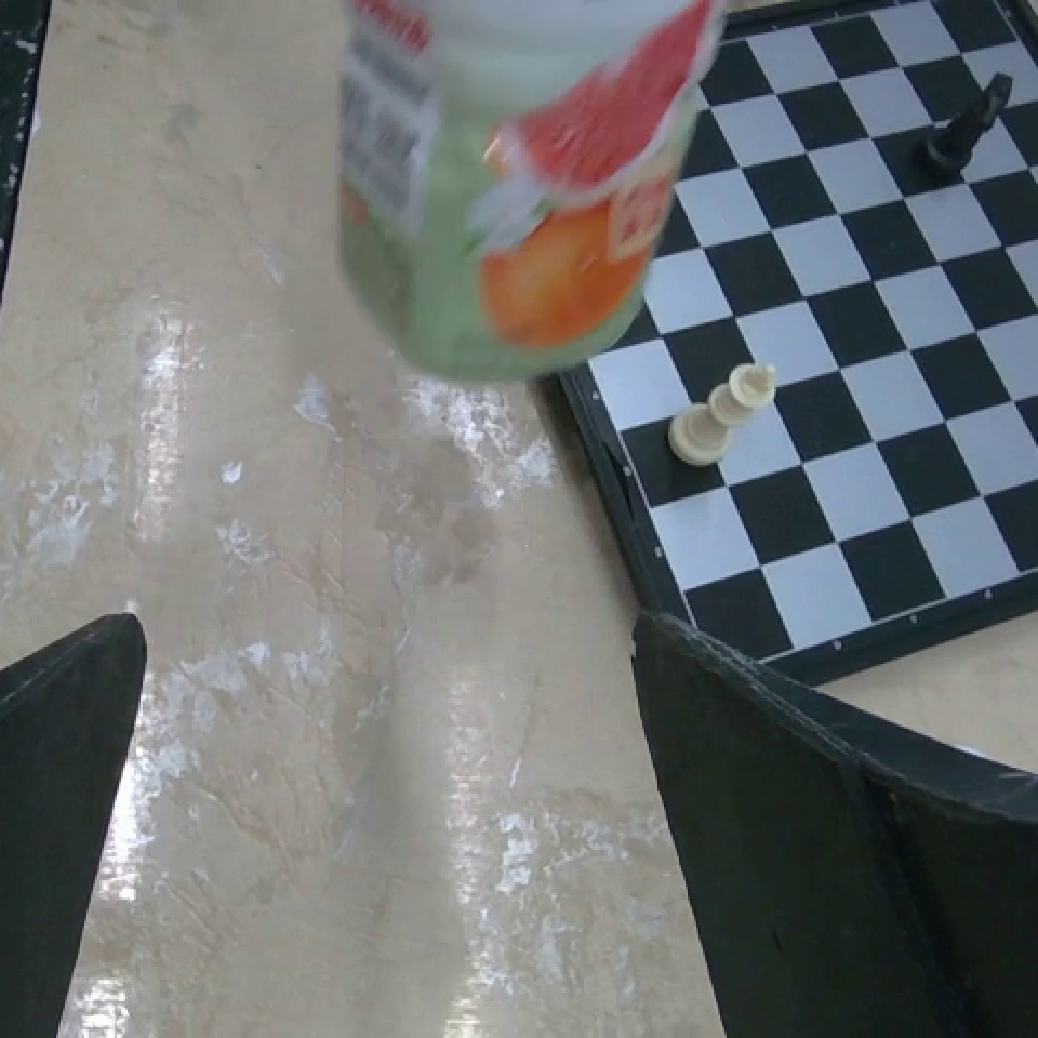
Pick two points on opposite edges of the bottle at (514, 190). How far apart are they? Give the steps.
Physical span ≈ 8.1 cm
Edge pixels: (340, 190), (671, 190)
Span in the image = 671 - 340 = 331 px
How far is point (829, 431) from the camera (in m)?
0.360
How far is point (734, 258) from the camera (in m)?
0.381
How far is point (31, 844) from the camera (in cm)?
10.5
